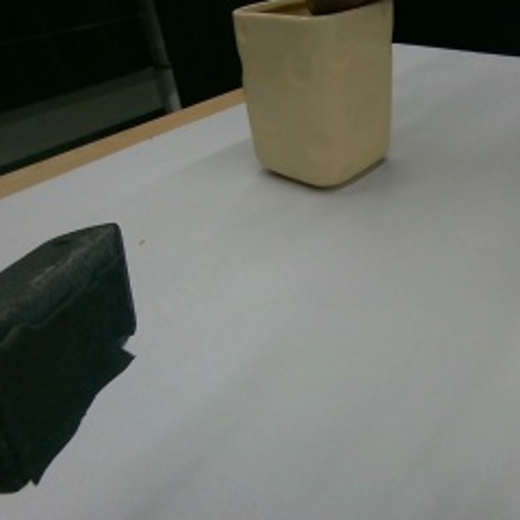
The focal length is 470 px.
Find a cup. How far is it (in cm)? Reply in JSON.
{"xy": [317, 59], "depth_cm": 26.8}
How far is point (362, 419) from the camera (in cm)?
17.9
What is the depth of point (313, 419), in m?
0.18
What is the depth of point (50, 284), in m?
0.06
